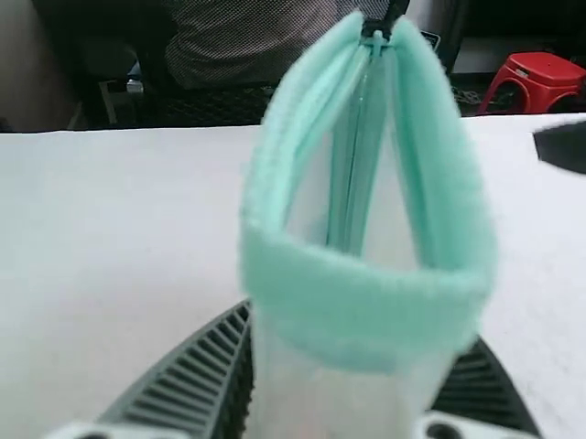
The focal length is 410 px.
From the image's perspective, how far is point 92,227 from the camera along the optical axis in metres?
0.355

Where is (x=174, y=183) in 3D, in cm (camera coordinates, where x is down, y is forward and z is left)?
(-3.6, 40.7, 11.7)

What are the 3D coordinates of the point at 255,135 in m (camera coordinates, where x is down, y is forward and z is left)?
(-0.099, 0.485, 0.044)

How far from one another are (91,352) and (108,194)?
0.168 metres

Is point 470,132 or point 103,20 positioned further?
point 103,20

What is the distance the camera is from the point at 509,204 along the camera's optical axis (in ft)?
1.366

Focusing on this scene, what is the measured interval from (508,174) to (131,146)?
16.26 inches

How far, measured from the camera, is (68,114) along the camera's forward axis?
1291mm

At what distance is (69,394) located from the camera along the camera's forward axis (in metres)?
0.247

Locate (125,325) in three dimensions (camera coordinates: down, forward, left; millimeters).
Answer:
(72, 285, 115)

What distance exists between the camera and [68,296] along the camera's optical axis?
30.0 cm

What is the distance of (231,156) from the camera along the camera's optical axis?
448 mm

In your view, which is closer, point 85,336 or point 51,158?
point 85,336

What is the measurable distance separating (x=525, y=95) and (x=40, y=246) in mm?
2161

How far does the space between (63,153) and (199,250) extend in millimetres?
207

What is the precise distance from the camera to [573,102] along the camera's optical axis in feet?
6.265

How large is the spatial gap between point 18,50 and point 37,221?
0.941 metres

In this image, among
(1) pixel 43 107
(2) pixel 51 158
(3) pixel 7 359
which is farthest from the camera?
(1) pixel 43 107

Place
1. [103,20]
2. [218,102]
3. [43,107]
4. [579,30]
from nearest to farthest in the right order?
[218,102] → [43,107] → [103,20] → [579,30]

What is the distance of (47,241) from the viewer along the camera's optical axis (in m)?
0.339

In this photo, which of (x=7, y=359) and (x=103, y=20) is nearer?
(x=7, y=359)

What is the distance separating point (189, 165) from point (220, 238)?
115 millimetres

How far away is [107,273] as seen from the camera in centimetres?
31.8
